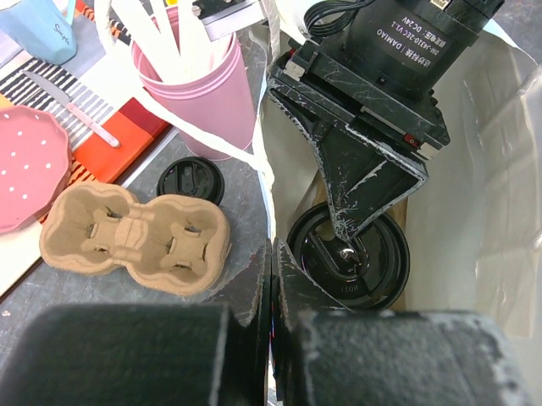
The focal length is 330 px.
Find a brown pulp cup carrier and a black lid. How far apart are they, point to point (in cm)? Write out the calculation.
Brown pulp cup carrier: pixel (170, 240), depth ~ 40.1 cm
Black lid: pixel (192, 177), depth ~ 43.0 cm
Offset in the image plane ~ 8.2 cm
Depth offset = 43.0 - 40.1 = 2.9 cm
Total distance = sqrt(offset in the image plane**2 + depth offset**2) = sqrt(8.2**2 + 2.9**2) = 8.7 cm
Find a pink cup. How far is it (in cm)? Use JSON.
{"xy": [215, 101], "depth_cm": 34.2}
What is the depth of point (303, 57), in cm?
15.6
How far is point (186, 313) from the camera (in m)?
0.034
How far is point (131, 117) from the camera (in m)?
0.480
